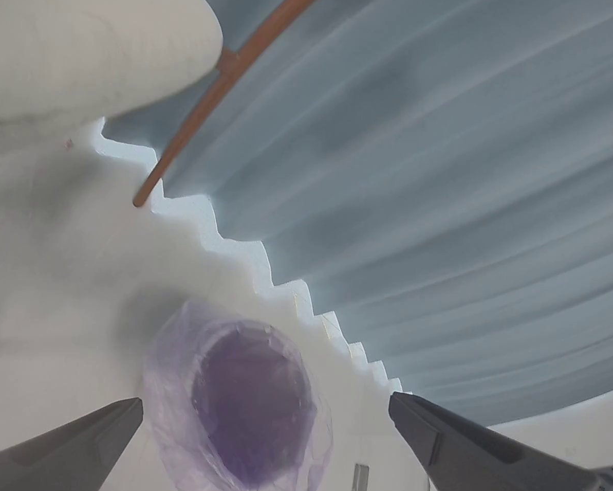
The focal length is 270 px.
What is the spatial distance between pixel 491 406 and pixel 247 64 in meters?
1.68

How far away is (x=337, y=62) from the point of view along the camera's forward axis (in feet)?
1.32

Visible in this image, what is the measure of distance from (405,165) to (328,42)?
29.0 centimetres

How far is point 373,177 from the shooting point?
0.57 metres

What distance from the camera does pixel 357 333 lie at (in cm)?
92.7

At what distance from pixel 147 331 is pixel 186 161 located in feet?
1.16

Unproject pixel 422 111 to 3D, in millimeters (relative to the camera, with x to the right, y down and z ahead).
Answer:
(194, -217, 406)

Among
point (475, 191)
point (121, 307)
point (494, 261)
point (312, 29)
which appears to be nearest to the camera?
point (312, 29)

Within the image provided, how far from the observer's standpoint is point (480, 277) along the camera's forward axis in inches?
26.57

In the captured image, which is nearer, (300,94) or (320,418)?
(320,418)

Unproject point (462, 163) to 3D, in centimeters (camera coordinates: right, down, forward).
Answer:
(31.9, -16.8, 50.8)

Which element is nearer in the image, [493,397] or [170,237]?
[170,237]

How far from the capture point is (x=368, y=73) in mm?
441

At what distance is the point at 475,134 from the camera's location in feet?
1.58

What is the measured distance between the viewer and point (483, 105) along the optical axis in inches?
16.85

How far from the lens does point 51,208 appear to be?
0.37 m

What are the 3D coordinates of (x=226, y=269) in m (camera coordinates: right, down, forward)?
(-0.208, 0.062, 0.679)

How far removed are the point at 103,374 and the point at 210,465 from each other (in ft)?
0.90

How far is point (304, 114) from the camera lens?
50.8 cm

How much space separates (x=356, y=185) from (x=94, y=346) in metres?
0.61

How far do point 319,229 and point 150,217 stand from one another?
40.5cm

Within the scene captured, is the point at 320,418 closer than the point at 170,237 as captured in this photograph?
Yes

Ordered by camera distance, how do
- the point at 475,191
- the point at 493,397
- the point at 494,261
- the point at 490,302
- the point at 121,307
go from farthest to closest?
1. the point at 493,397
2. the point at 490,302
3. the point at 494,261
4. the point at 475,191
5. the point at 121,307
